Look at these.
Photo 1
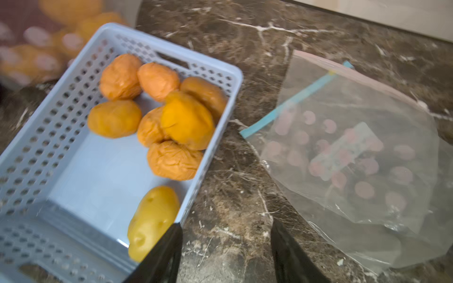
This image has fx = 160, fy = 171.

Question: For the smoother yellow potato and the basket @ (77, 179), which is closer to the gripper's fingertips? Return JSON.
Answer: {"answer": "smoother yellow potato"}

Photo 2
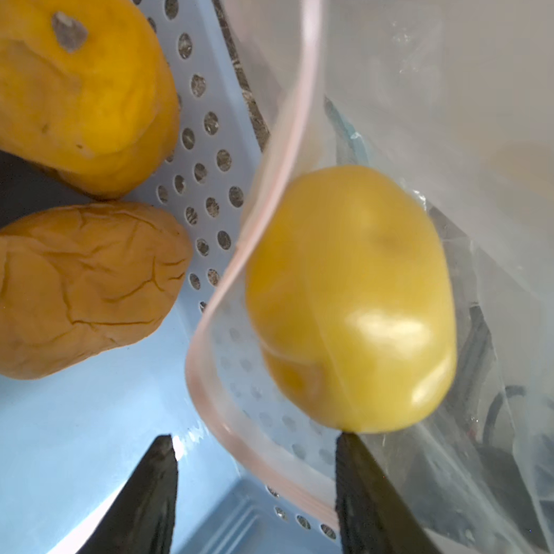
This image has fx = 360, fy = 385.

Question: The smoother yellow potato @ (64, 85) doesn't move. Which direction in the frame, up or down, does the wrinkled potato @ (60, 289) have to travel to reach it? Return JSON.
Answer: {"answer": "up"}

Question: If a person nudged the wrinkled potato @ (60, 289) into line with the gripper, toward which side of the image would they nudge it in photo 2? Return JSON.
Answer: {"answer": "right"}

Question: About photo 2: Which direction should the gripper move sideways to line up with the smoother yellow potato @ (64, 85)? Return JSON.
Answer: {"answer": "left"}

